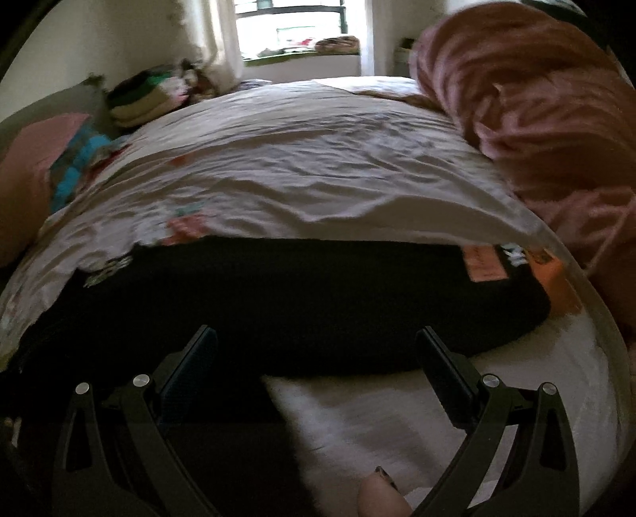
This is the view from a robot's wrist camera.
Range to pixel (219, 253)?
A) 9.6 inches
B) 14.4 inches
A

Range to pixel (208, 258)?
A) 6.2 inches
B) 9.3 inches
B

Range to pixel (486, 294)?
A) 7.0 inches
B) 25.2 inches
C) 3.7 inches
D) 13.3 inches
A

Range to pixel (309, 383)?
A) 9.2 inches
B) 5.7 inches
B

